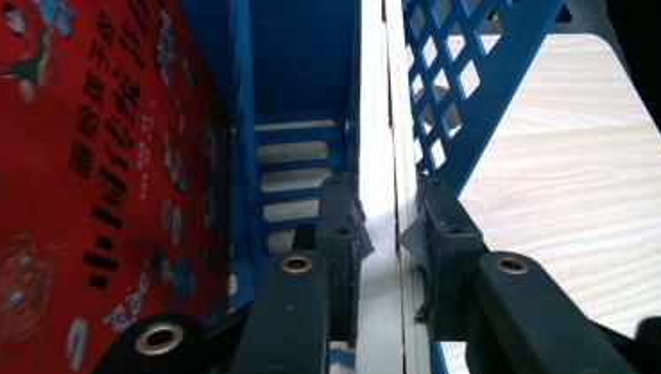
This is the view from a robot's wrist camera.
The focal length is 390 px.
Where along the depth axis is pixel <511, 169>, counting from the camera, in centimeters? The camera is 34.5 cm from pixel <511, 169>.
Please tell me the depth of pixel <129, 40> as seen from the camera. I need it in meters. The depth is 0.140 m.
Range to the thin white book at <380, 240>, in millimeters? 90 mm, roughly.
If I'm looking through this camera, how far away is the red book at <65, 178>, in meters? Maybe 0.101 m.
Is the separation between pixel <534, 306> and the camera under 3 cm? Nope.
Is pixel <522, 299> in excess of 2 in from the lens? Yep.
